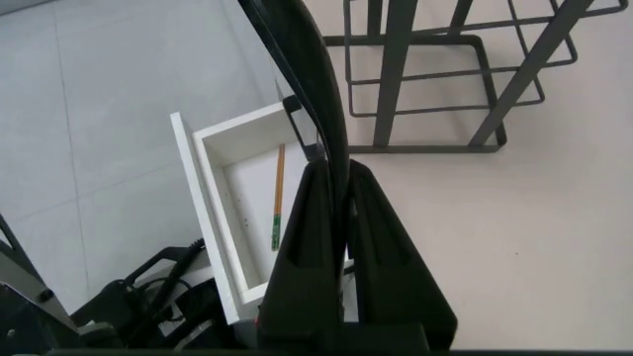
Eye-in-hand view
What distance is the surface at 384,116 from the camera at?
23.1 cm

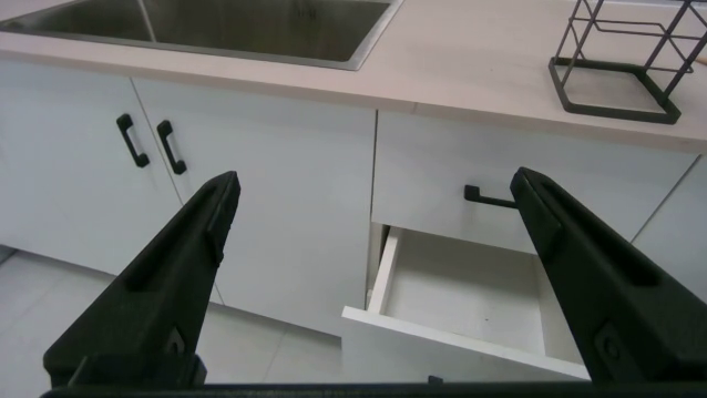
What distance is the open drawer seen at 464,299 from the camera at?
71.5 cm

